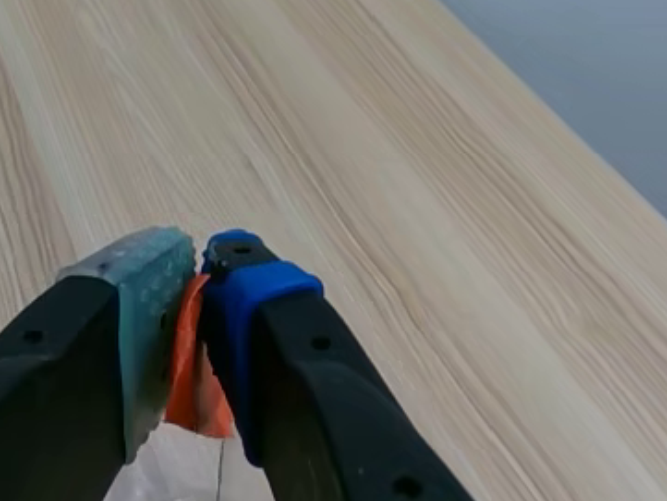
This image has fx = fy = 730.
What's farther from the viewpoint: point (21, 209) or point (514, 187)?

point (514, 187)

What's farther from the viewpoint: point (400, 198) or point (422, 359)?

point (400, 198)

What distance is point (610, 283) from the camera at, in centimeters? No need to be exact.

50 centimetres

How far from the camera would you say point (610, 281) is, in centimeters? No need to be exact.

50 centimetres

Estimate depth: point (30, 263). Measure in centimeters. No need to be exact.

45 centimetres

